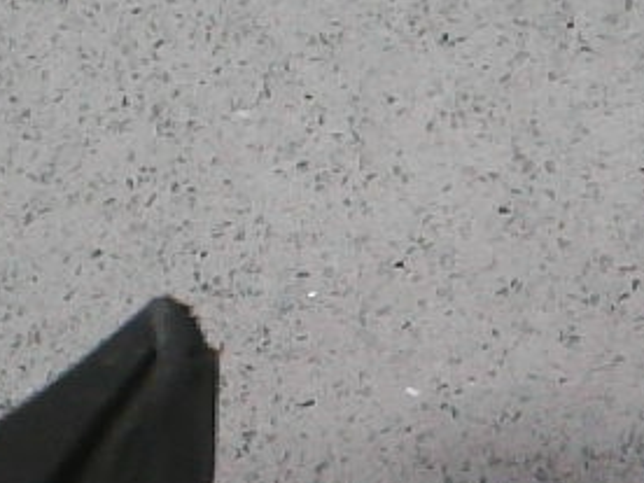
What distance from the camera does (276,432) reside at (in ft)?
0.876

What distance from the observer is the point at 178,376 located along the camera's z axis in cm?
10.3

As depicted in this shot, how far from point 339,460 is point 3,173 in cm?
11.8

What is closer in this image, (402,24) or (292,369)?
(292,369)

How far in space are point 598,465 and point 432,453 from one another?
3.6 centimetres

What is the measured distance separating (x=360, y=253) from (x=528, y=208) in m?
0.042

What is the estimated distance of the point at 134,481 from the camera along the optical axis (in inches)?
3.75

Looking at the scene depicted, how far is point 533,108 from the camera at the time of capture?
0.285 m

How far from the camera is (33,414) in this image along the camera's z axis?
0.092 meters

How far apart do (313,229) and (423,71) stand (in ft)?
0.168

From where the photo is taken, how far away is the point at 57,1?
1.072ft

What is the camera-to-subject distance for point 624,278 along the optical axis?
0.264 m

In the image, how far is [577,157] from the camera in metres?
0.278

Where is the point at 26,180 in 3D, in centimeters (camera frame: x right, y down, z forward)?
(-7.5, -1.6, 30.6)

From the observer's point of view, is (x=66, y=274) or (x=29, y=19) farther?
(x=29, y=19)

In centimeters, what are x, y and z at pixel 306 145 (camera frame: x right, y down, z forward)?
(-0.4, -2.4, 29.4)

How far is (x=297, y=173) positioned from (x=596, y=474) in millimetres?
103

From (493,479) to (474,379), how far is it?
0.022m

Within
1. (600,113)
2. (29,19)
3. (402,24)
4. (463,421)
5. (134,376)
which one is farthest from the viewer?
(29,19)

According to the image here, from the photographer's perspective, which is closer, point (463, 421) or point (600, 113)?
point (463, 421)

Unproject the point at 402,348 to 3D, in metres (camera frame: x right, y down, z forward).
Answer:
(0.019, 0.025, 0.269)

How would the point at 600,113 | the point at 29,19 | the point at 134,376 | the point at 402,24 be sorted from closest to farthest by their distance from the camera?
1. the point at 134,376
2. the point at 600,113
3. the point at 402,24
4. the point at 29,19

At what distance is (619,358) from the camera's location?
0.845 feet
